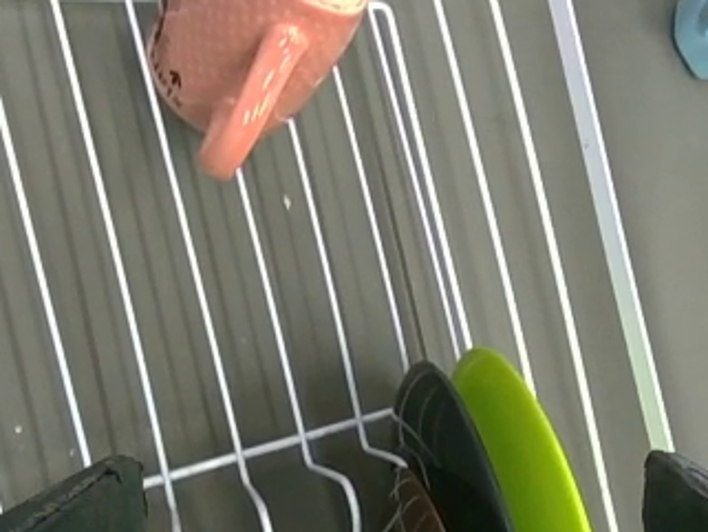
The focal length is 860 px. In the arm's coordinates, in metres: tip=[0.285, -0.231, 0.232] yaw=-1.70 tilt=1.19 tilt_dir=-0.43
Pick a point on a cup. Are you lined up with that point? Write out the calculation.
Cup: pixel (259, 20)
Going straight down, the gripper lands at: (57, 515)
Gap right in the image ≈ 0.028 m
Gap up in the image ≈ 0.163 m
Image right, in the arm's axes = (cos(yaw), sin(yaw)) = (cos(-1.70), sin(-1.70)) = (-0.129, -0.992)
Image up, in the arm's axes = (-sin(yaw), cos(yaw)) = (0.992, -0.129)
Move = gap right × image right + gap up × image up = 0.028 × (-0.129, -0.992) + 0.163 × (0.992, -0.129) = (0.158, -0.049) m
Target = tip + move = (0.285, -0.231) + (0.158, -0.049) = (0.443, -0.280) m
Distance to move = √(0.158² + (-0.049)²) = 0.165 m
Lined up (within 0.02 m)? 0.165 ≥ 0.02, so no
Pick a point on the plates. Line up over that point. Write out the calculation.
Plates: pixel (539, 517)
Going straight down, the gripper lands at: (57, 515)
Gap right in the image ≈ 0.128 m
Gap up in the image ≈ -0.001 m
Image right, in the arm's axes = (cos(yaw), sin(yaw)) = (cos(-1.70), sin(-1.70)) = (-0.129, -0.992)
Image up, in the arm's axes = (-sin(yaw), cos(yaw)) = (0.992, -0.129)
Move = gap right × image right + gap up × image up = 0.128 × (-0.129, -0.992) + (-0.001) × (0.992, -0.129) = (-0.018, -0.127) m
Target = tip + move = (0.285, -0.231) + (-0.018, -0.127) = (0.267, -0.358) m
Distance to move = √((-0.018)² + (-0.127)²) = 0.128 m
Lined up already (within 0.02 m)? 0.128 ≥ 0.02, so no
